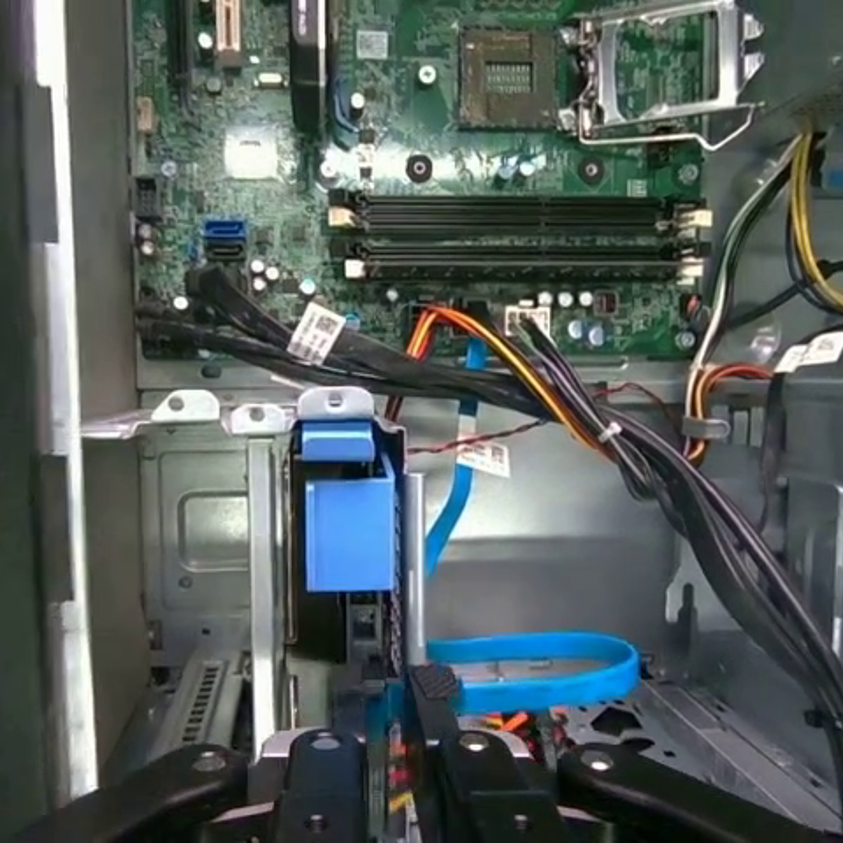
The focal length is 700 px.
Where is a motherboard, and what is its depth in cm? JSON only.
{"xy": [374, 157], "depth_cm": 29.6}
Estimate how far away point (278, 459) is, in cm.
16.7
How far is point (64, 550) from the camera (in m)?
0.150
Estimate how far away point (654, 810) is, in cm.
9.8
